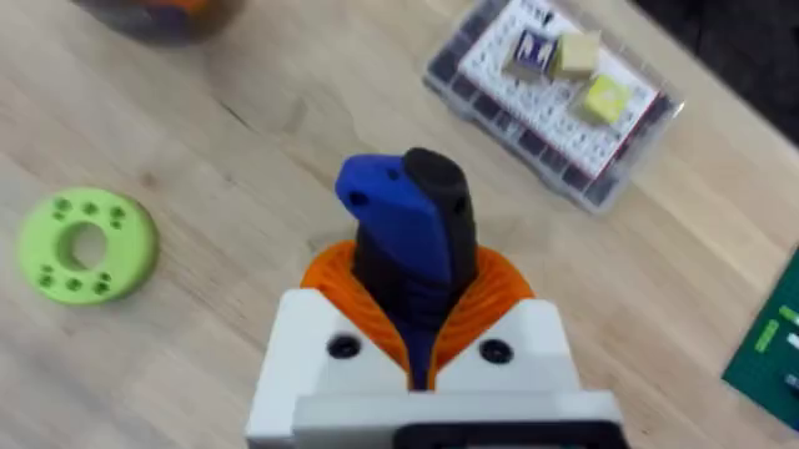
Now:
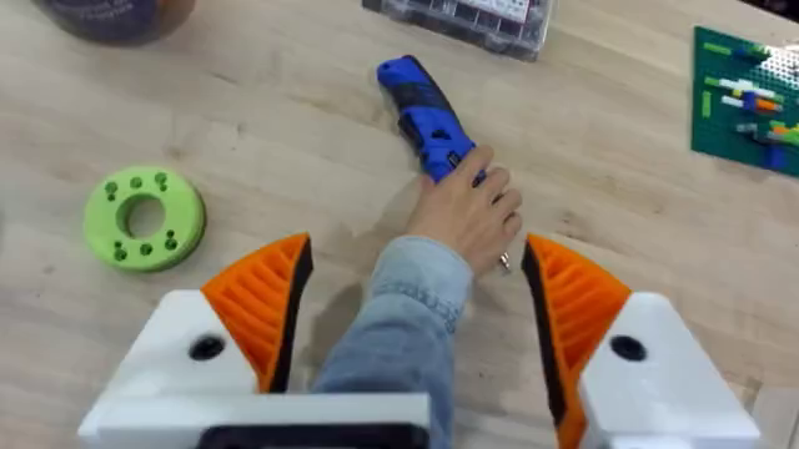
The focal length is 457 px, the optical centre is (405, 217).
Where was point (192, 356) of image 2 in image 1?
on the gripper
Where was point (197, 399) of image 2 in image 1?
on the gripper
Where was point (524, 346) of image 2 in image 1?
out of view
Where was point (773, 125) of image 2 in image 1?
out of view
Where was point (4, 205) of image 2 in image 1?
out of view
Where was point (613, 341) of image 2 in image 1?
on the gripper
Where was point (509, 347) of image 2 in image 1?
out of view
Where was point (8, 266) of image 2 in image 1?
out of view
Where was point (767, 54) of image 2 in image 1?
out of view
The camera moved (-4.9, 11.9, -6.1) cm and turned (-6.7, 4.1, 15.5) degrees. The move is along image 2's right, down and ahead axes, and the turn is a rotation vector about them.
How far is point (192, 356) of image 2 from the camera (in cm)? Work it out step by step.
Same point in image 1: it moves with the camera, so can't triangulate
Estimated depth: about 11.8 cm
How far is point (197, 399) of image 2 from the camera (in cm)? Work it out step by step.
Same point in image 1: it moves with the camera, so can't triangulate
Estimated depth: about 10.3 cm
